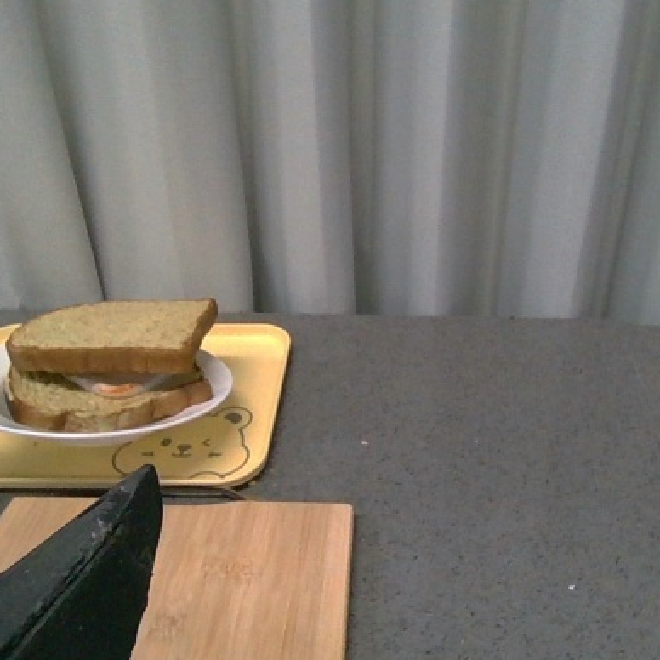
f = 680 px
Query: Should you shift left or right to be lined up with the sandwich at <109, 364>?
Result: left
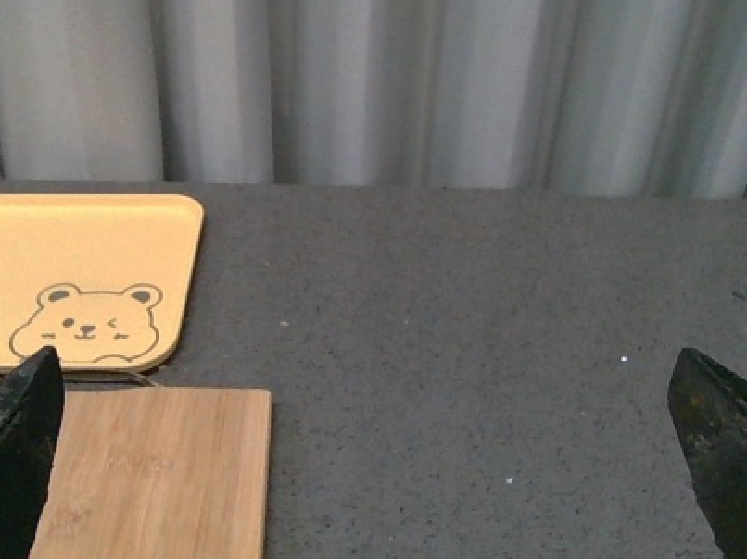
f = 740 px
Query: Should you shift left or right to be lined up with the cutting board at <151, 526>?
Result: left
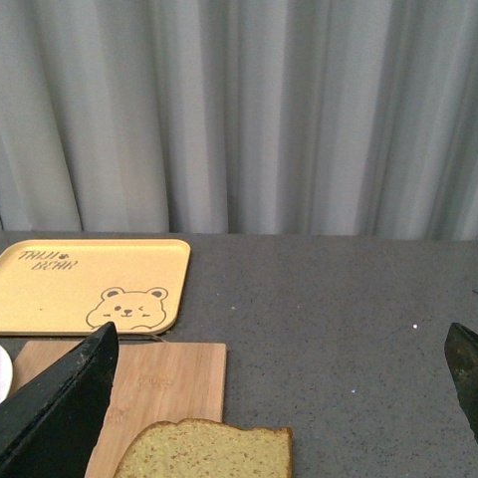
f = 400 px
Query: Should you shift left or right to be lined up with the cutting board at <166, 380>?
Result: left
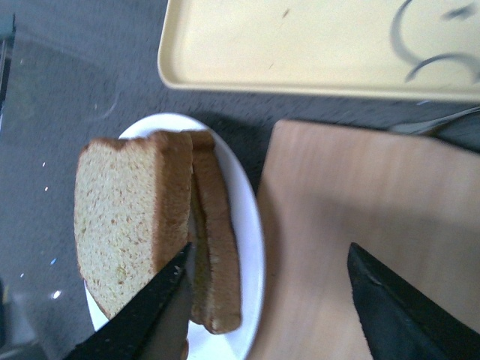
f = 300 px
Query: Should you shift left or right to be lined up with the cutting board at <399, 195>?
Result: right
